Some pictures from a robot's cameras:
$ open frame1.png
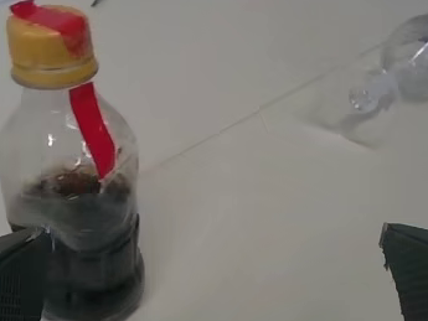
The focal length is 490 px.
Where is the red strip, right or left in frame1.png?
left
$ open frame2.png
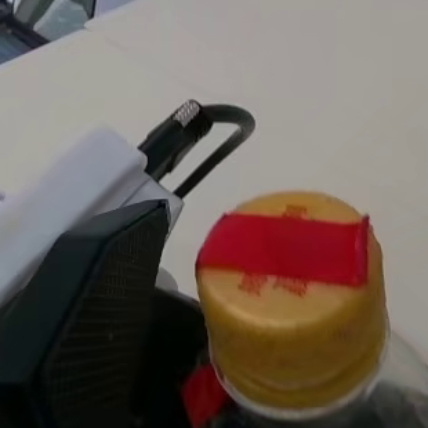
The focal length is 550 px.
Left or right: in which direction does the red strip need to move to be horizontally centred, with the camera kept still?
left
